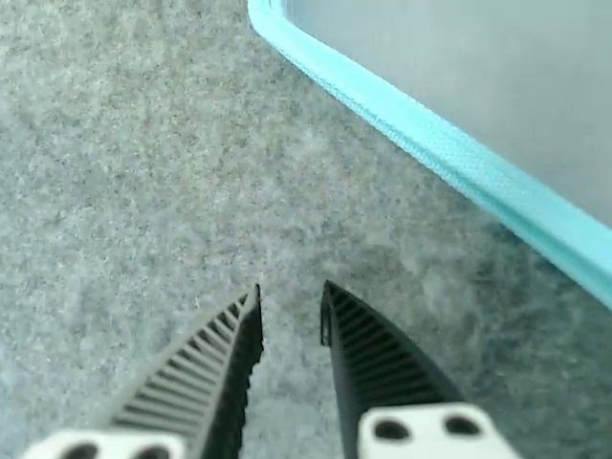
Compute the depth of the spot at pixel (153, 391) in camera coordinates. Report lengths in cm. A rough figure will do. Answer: Somewhere near 9 cm.
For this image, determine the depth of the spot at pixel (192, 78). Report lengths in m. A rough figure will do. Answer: Its depth is about 0.16 m.
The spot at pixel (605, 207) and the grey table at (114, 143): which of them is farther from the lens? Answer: The grey table at (114, 143) is the farther one.
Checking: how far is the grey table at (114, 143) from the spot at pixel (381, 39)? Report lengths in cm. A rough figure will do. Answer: Roughly 11 cm.
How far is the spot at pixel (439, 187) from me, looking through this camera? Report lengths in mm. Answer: 139 mm, roughly.
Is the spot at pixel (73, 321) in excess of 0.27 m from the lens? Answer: No.
